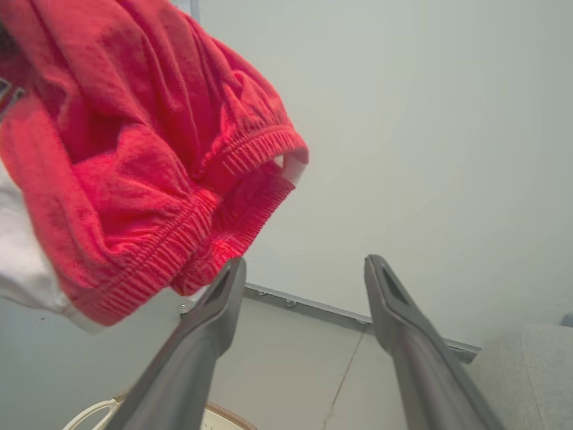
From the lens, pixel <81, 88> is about 10.8 centimeters away.
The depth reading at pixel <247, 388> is 64.8 centimeters.
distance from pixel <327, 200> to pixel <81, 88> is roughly 63.2 centimeters
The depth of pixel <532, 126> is 49.1 centimeters.
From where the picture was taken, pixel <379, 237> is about 69.2 centimeters away.
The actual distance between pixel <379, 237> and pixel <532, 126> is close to 36.1 centimeters.
